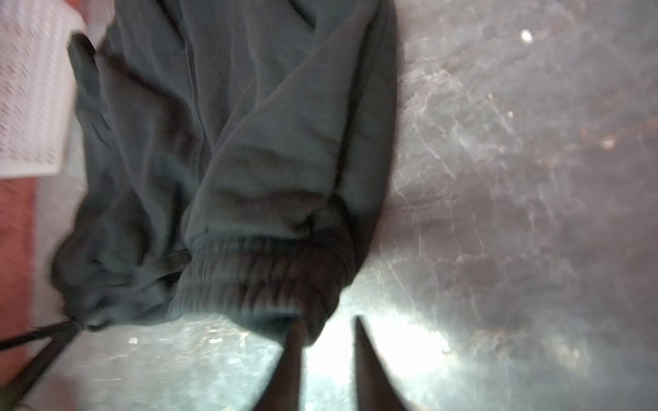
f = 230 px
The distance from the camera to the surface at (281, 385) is 0.061 metres.
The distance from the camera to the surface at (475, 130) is 0.134 metres.
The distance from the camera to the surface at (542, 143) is 0.120 metres.
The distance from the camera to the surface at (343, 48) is 0.130 metres.
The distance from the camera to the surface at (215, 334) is 0.220 metres.
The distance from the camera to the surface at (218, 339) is 0.218 metres.
